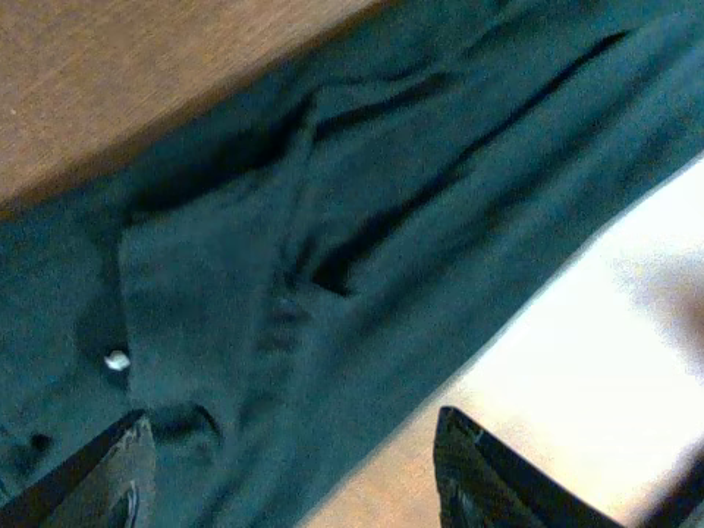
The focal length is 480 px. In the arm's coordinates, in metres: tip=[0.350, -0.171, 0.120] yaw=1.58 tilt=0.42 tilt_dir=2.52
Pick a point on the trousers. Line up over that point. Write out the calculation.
Trousers: pixel (269, 264)
Going straight down, the gripper lands at: (228, 315)
Gap right in the picture ~ 0.018 m
Gap up in the picture ~ 0.021 m
Picture right, in the arm's axes = (cos(yaw), sin(yaw)) = (cos(1.58), sin(1.58)) = (-0.009, 1.000)
Picture up, in the arm's axes = (-sin(yaw), cos(yaw)) = (-1.000, -0.009)
Move = gap right * picture right + gap up * picture up = 0.018 * (-0.009, 1.000) + 0.021 * (-1.000, -0.009) = (-0.021, 0.018) m
New position = tip + move = (0.350, -0.171) + (-0.021, 0.018) = (0.329, -0.153) m
Length of the move = sqrt((-0.021)**2 + 0.018**2) = 0.028 m
Lined up to begin with (within 0.02 m)? 0.028 >= 0.02, so no
